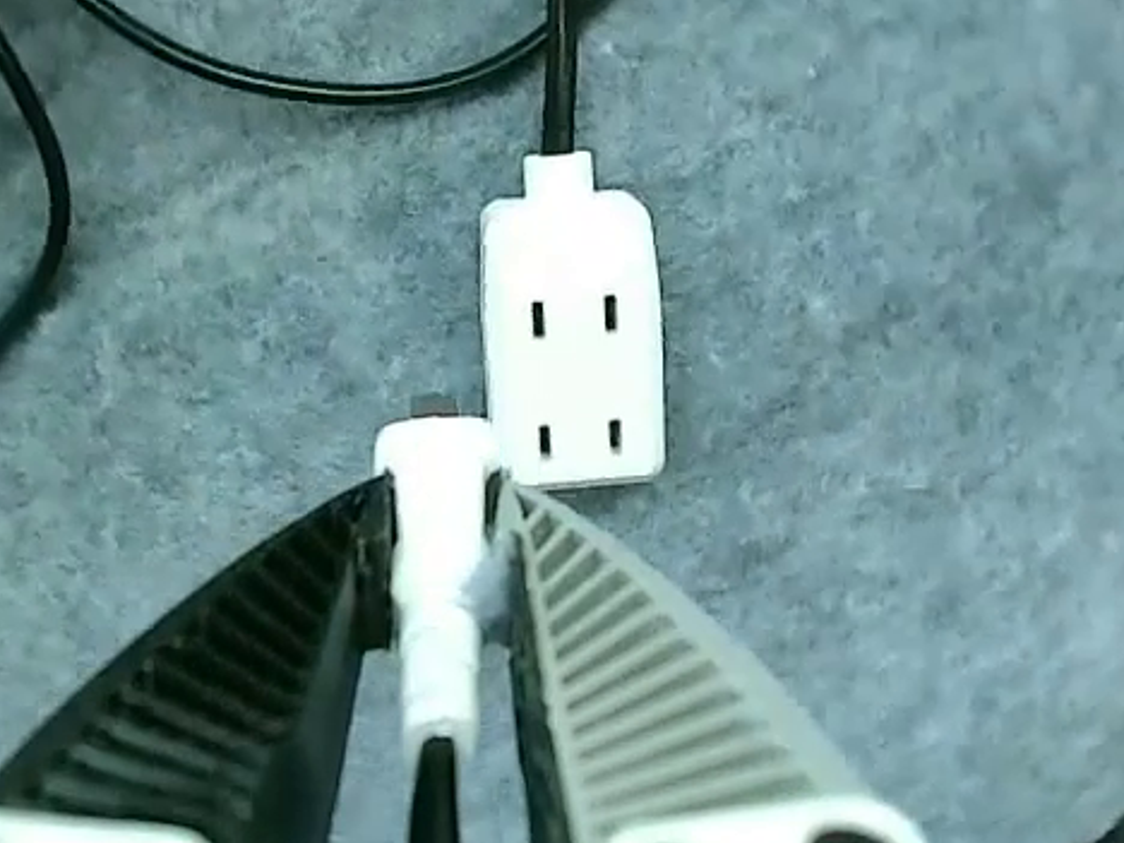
Is the white socket block at (575,347) small enough across to fit a 2 centimeters opening? Reply YES or NO.
=> NO.
Compute the depth of the white socket block at (575,347) in camera coordinates. Give it in centimetres.
=> 18.4 centimeters.
At what distance from the camera does the white plug at (435,589) appear in centimetres?
=> It's roughly 12.6 centimeters from the lens.
Please, the length of the white socket block at (575,347) in centimetres?
=> About 5.7 centimeters, I think.
Q: distance between the white plug at (435,589) and the white socket block at (575,347) in centimetres?
=> Straight line: 6.8 centimeters.
